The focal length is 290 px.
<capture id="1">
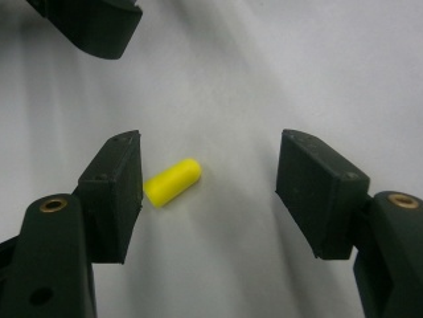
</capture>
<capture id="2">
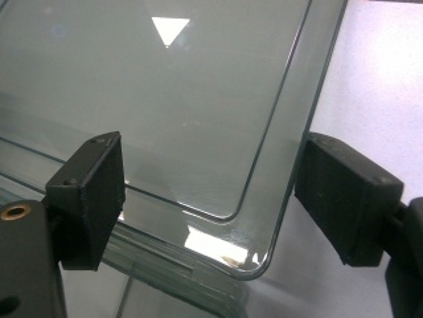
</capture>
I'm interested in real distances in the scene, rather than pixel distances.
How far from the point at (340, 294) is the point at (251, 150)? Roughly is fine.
They're about 2in apart.
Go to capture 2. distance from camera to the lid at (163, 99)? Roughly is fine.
That's 5in.
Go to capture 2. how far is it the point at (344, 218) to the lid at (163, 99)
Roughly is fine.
About 3in, straight-line.
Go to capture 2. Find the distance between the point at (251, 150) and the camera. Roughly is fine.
Its depth is about 4in.
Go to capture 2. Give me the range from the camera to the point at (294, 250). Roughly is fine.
The depth is 4in.
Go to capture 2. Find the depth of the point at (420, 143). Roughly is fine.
It's roughly 4in from the lens.
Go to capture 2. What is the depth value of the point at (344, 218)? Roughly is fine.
Maybe 3in.
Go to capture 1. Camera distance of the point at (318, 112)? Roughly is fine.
About 5in.
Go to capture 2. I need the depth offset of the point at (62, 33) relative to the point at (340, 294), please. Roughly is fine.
The point at (62, 33) is farther by 2in.
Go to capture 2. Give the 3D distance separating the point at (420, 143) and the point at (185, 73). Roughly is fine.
It comes to 4in.
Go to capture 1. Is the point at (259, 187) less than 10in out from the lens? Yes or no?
Yes.
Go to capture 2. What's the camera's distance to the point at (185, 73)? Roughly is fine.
The camera is 5in from the point at (185, 73).
